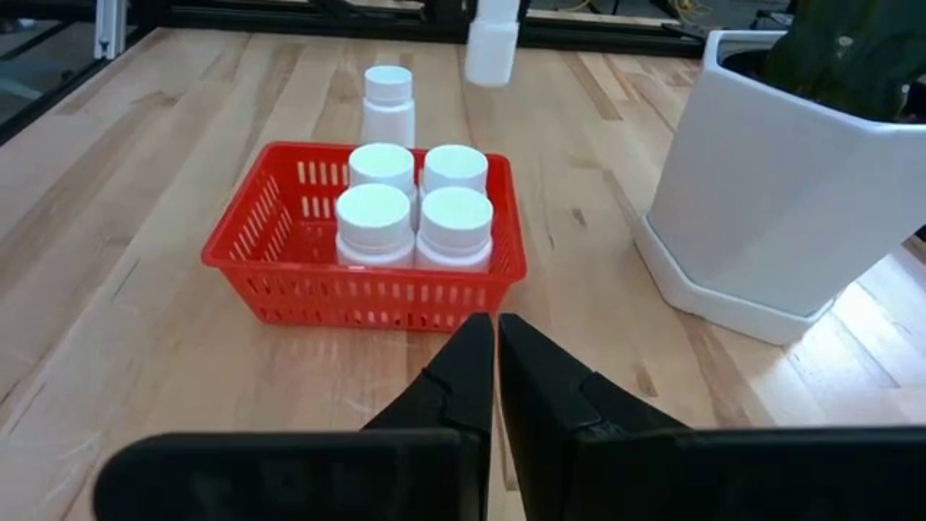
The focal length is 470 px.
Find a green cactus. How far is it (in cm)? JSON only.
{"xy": [847, 60], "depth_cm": 20.9}
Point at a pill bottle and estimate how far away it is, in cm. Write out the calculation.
Location: (374, 239)
Edges: (374, 184), (374, 267)
Span in the image = 267 − 184 = 83 px
True span ≈ 4.2 cm
Depth = focal length × true span / span in the image = 470 × 4.2 / 83 = 23.8 cm
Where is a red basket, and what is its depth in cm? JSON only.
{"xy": [268, 248], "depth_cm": 27.7}
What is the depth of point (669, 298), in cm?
29.5
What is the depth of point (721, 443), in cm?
3.5
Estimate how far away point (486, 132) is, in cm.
44.4
